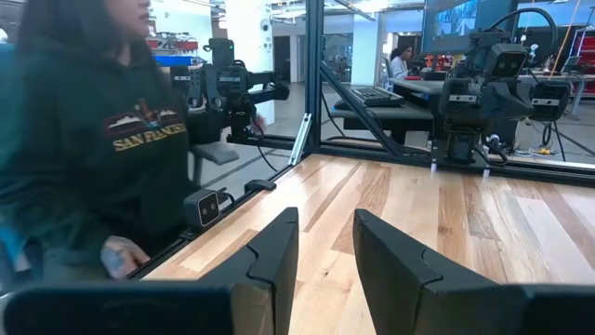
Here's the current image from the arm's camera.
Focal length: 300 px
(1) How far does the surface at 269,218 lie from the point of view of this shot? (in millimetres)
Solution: 491
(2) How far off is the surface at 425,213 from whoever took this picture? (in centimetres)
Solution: 50.0
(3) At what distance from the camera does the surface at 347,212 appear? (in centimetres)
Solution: 50.6
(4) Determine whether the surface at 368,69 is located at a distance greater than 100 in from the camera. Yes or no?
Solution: yes
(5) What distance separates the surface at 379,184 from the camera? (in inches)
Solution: 24.3
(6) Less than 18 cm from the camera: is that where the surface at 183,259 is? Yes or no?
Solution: no
